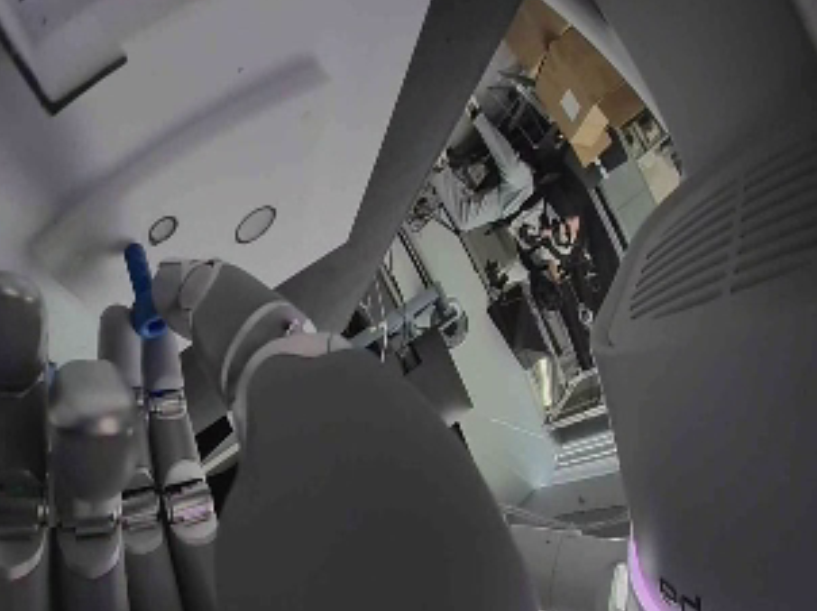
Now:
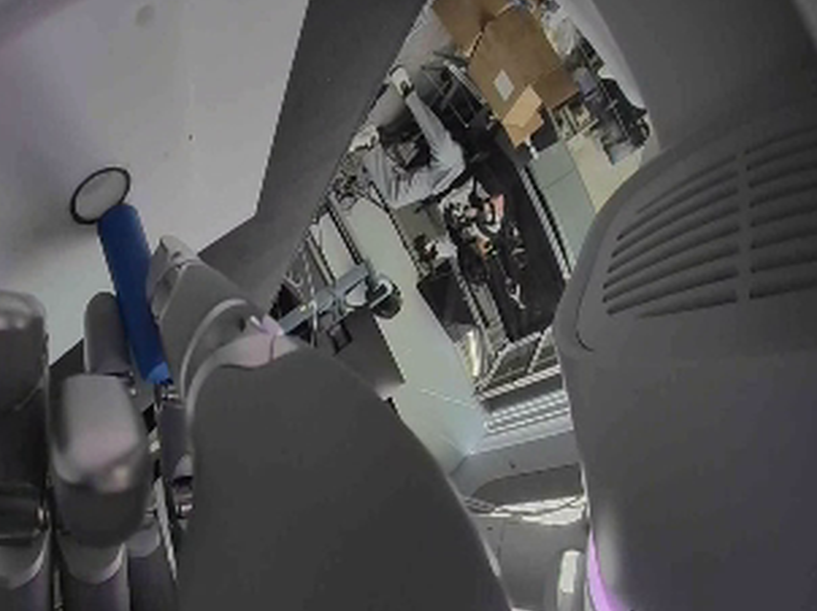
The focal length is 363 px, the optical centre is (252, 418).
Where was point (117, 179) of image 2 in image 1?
[267, 214]
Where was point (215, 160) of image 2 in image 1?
[326, 200]
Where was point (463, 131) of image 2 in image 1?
[532, 152]
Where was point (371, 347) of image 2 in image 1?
[440, 370]
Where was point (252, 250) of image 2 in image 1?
[337, 274]
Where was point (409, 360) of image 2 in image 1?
[478, 386]
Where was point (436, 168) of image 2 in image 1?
[506, 190]
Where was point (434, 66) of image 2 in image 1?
[501, 86]
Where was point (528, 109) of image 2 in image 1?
[596, 128]
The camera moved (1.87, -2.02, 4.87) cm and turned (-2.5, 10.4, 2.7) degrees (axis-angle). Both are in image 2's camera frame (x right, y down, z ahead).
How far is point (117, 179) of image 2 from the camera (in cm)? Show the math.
Match in image 1: (267, 214)
Lens distortion: too large to triangulate
Depth by eye ≈ 10.5 cm
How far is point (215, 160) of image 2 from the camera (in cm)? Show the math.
Match in image 1: (326, 200)
Lens distortion: too large to triangulate
Depth by eye ≈ 14.0 cm
